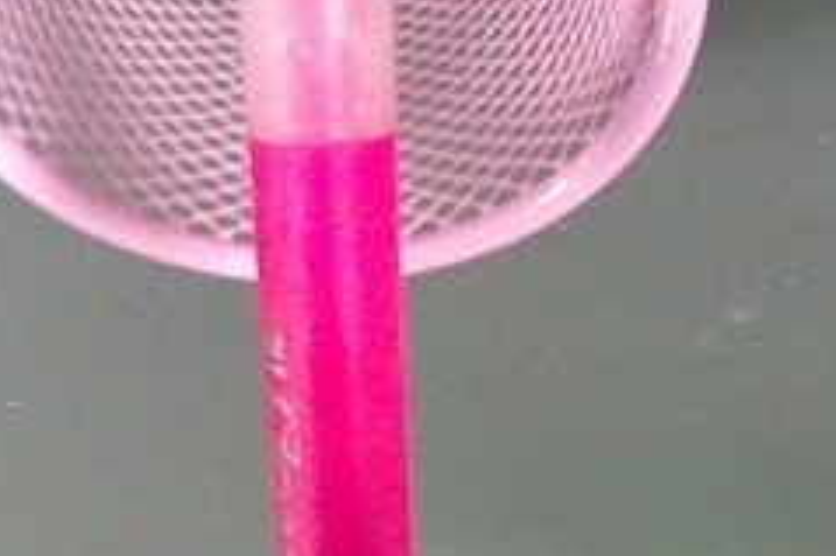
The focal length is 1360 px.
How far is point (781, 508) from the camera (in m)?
0.43
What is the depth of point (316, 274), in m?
0.13
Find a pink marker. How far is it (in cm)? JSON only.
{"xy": [337, 333], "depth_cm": 13.5}
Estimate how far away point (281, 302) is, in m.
0.14
